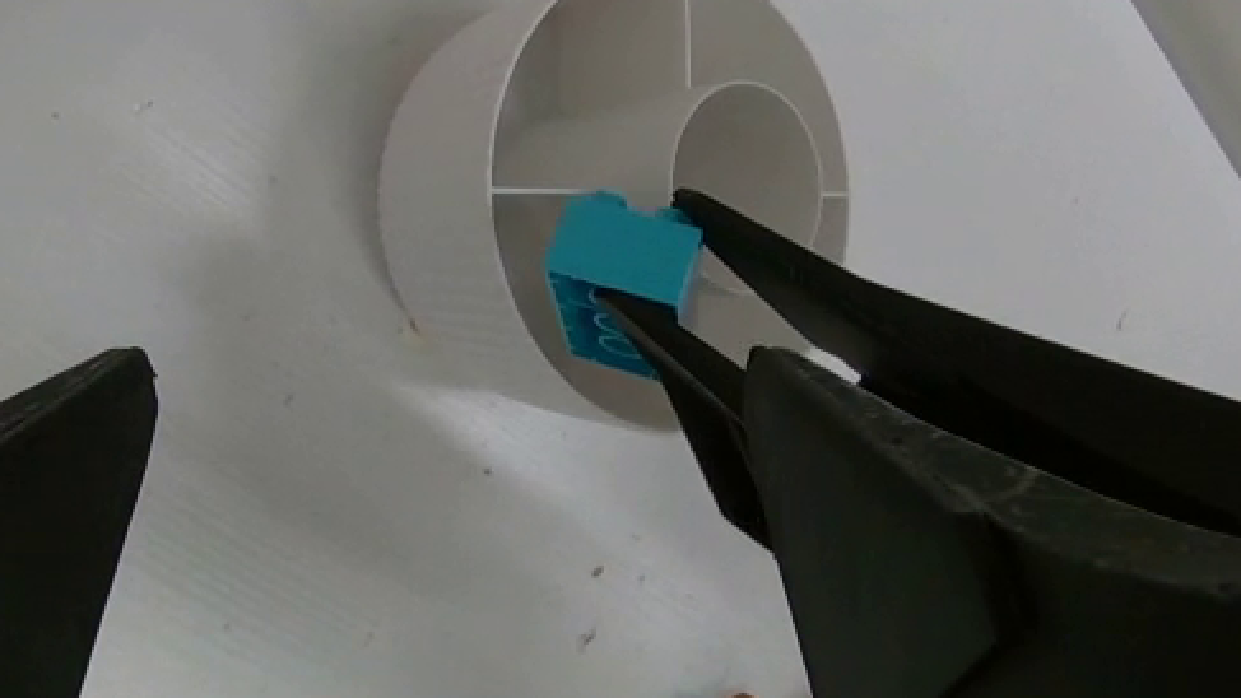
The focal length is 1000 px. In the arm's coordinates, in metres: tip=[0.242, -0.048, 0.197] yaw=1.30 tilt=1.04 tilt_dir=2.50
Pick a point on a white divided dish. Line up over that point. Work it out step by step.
White divided dish: pixel (640, 80)
Spot straight below the gripper: (138, 337)
Offset right in the picture ≈ 0.142 m
Offset up in the picture ≈ 0.083 m
Picture right, in the arm's axes = (cos(yaw), sin(yaw)) = (cos(1.30), sin(1.30)) = (0.267, 0.964)
Picture up, in the arm's axes = (-sin(yaw), cos(yaw)) = (-0.964, 0.267)
Move = offset right * picture right + offset up * picture up = 0.142 * (0.267, 0.964) + 0.083 * (-0.964, 0.267) = (-0.042, 0.159) m
New position = tip + move = (0.242, -0.048) + (-0.042, 0.159) = (0.200, 0.111) m
Length of the move = sqrt((-0.042)^2 + 0.159^2) = 0.164 m
Lined up before the move (within 0.02 m)? 0.164 >= 0.02, so no
